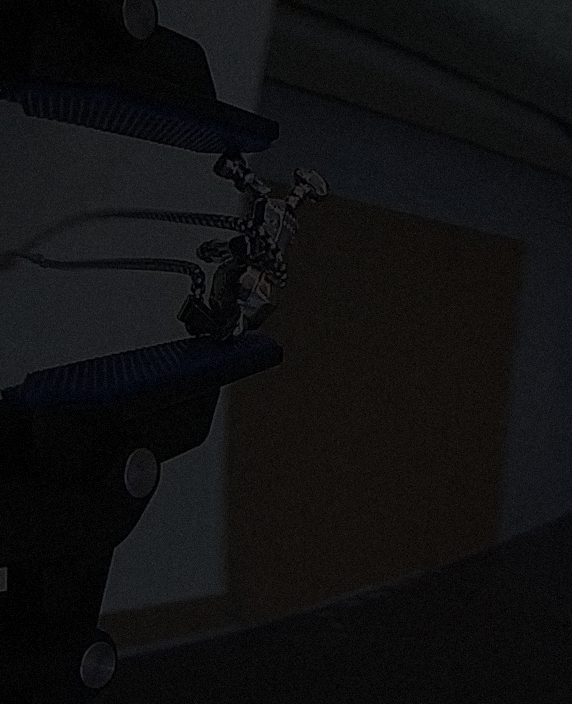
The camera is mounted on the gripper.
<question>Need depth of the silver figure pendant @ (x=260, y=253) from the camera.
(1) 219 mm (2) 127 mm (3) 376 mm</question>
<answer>2</answer>
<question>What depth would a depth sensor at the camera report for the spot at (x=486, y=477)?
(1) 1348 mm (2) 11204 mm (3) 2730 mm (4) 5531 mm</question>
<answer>1</answer>
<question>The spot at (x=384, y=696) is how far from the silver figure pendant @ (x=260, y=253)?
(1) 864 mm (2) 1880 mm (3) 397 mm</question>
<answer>1</answer>
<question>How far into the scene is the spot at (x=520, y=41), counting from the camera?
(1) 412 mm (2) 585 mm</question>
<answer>2</answer>
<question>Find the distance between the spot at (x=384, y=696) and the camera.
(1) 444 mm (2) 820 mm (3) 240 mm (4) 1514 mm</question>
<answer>2</answer>
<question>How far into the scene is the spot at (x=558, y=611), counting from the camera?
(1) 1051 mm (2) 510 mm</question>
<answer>1</answer>
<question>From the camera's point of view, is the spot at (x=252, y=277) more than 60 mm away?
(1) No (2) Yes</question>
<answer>2</answer>
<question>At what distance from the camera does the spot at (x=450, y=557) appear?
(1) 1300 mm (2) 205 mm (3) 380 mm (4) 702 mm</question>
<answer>1</answer>
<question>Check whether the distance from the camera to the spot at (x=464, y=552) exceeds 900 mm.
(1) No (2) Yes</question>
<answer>2</answer>
